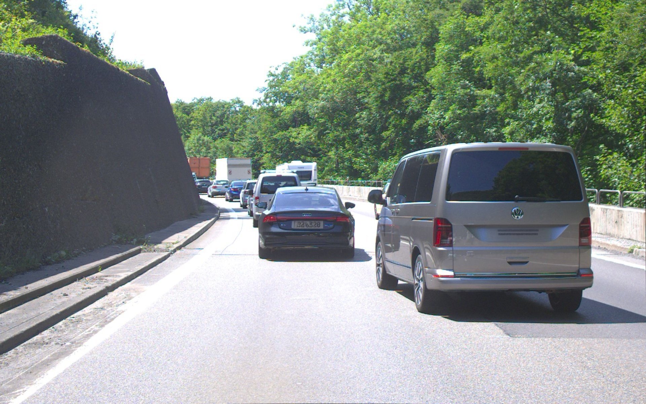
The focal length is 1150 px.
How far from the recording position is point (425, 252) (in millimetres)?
12641

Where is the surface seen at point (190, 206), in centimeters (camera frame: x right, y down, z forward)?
(-457, 31, 4042)

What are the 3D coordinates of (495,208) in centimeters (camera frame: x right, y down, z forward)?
(181, 11, 1196)

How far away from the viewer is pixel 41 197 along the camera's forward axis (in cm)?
1778

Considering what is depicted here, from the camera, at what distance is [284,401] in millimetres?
7912

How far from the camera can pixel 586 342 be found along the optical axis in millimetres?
10896

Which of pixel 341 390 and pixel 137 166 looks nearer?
pixel 341 390

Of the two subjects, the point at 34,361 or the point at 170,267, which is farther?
the point at 170,267

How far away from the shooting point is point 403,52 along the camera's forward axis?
259 feet

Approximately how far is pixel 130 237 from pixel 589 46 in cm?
2826

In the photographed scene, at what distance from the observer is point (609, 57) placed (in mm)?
45648

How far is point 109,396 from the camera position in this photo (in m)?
8.06

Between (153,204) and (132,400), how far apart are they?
73.1 ft

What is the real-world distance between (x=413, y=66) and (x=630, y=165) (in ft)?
126

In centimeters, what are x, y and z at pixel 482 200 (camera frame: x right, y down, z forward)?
(170, 2, 1211)

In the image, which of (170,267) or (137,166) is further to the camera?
(137,166)

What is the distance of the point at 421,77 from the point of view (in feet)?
262

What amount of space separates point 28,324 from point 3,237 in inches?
162

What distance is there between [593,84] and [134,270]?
113ft

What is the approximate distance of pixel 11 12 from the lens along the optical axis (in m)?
31.0

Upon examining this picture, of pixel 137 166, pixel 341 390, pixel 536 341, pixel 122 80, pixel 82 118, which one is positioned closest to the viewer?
pixel 341 390

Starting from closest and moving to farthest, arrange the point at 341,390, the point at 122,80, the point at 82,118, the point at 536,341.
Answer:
the point at 341,390 → the point at 536,341 → the point at 82,118 → the point at 122,80

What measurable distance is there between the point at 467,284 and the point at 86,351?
13.1ft
